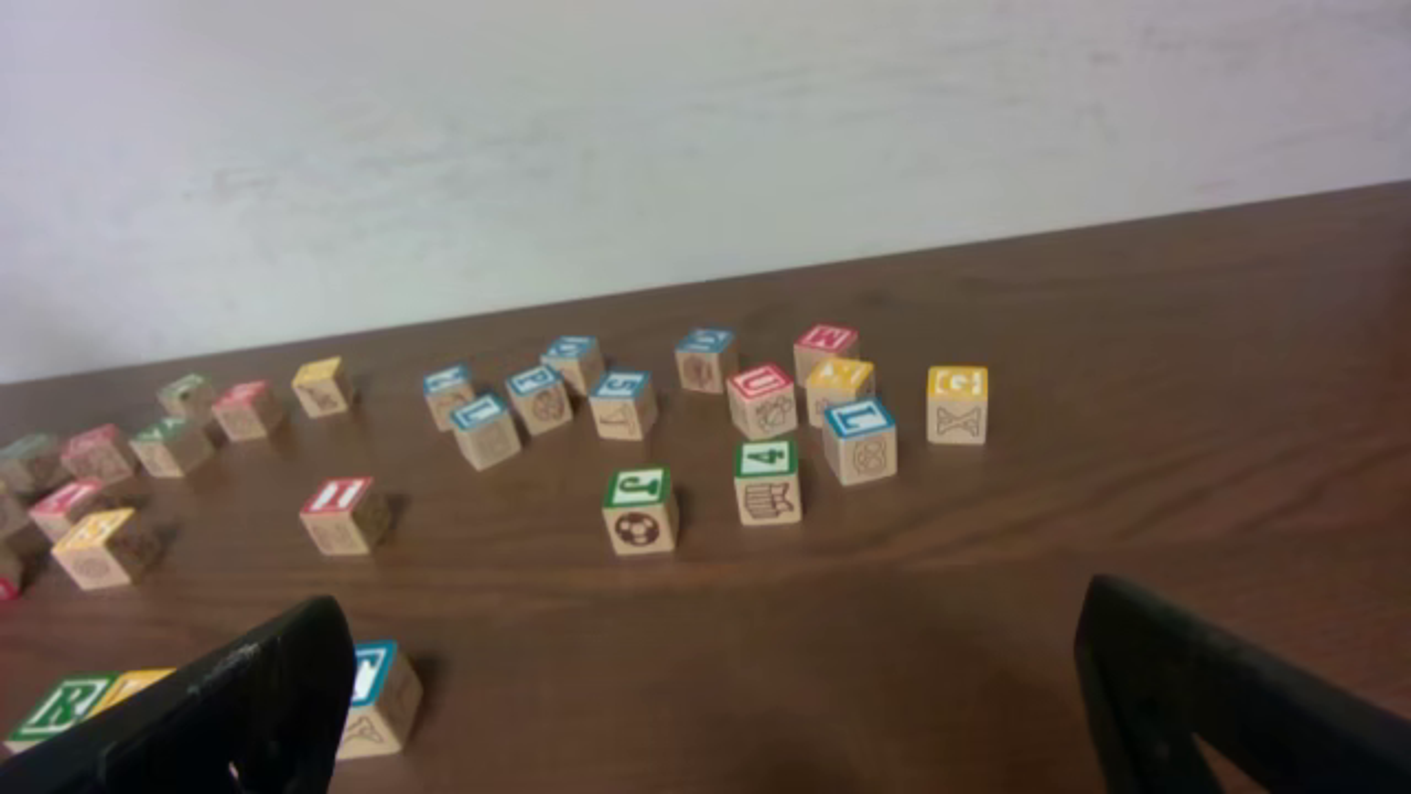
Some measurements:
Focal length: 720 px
### Is less or more of the yellow-faced cube @ (x=957, y=384) found on the photo's left half than on its right half?
less

### Is there more horizontal room between the yellow-faced cube @ (x=957, y=384) and the left edge of the photo than between it and the right edge?
yes

